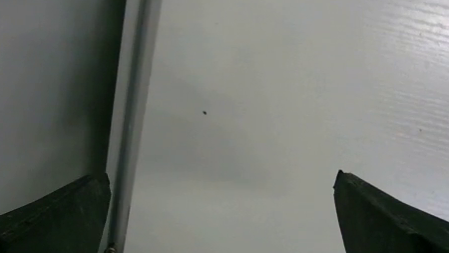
lateral correction for the metal strip at [140, 61] (centimeters; count right as positive): -6
the metal strip at [140, 61] ahead of fingertips along the approach axis (centimeters): 12
